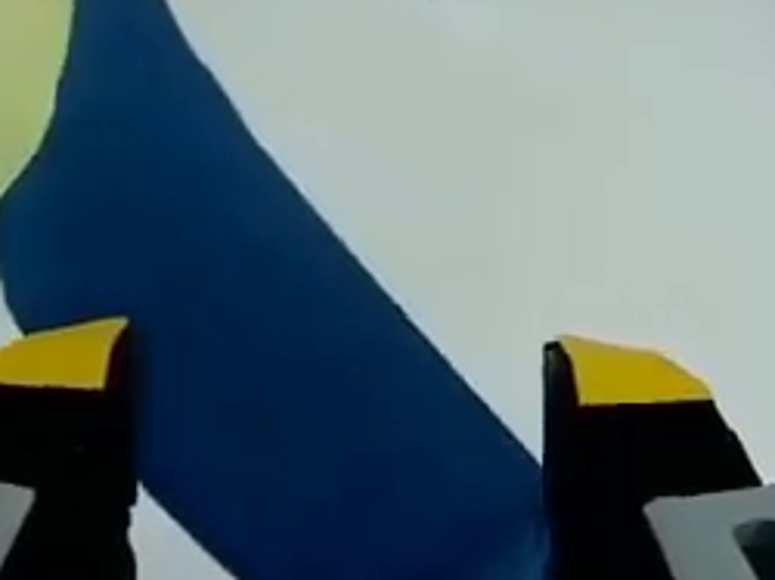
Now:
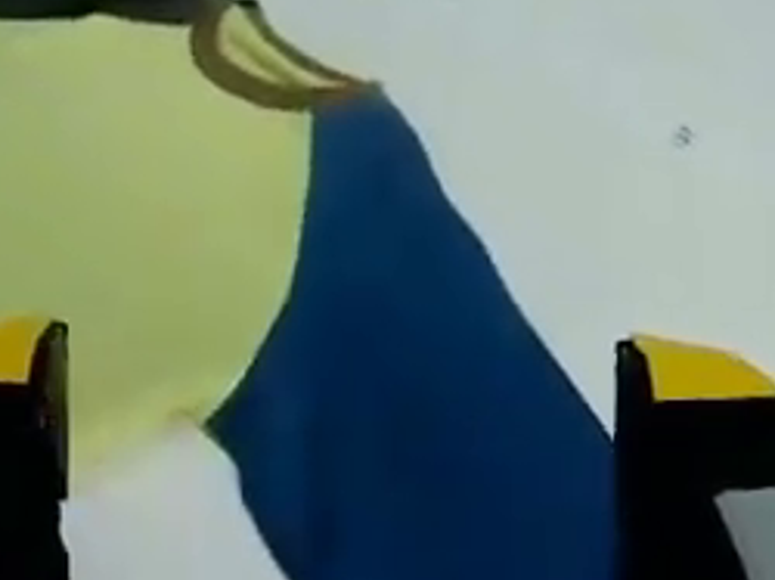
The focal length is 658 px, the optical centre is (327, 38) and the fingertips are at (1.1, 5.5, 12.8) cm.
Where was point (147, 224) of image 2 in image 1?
out of view
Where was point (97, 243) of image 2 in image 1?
out of view
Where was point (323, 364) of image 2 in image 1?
[73, 186]
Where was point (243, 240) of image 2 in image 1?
[8, 98]
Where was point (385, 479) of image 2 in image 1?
[127, 278]
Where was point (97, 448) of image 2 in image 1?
out of view
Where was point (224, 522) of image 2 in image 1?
out of view
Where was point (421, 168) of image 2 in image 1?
[167, 24]
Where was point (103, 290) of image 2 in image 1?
out of view
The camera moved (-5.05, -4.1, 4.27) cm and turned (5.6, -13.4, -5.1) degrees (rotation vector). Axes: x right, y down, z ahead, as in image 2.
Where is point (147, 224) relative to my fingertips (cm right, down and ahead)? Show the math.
Same point in image 1: out of view, so can't triangulate
Depth by eye ≈ 28.1 cm
Right of the camera ≈ -8.1 cm
Down from the camera ≈ 8.4 cm
From the fingertips = (right, down, depth) - fingertips = (-8.1, 8.4, 28.1) - (1.1, 5.5, 12.8) = (-9.2, 2.9, 15.3) cm
Is that point where the fingertips would close? no
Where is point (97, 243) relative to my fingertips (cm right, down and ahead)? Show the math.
Same point in image 1: out of view, so can't triangulate
Depth by eye ≈ 26.9 cm
Right of the camera ≈ -10.2 cm
Down from the camera ≈ 9.1 cm
From the fingertips = (right, down, depth) - fingertips = (-10.2, 9.1, 26.9) - (1.1, 5.5, 12.8) = (-11.3, 3.6, 14.1) cm
Is that point where the fingertips would close? no
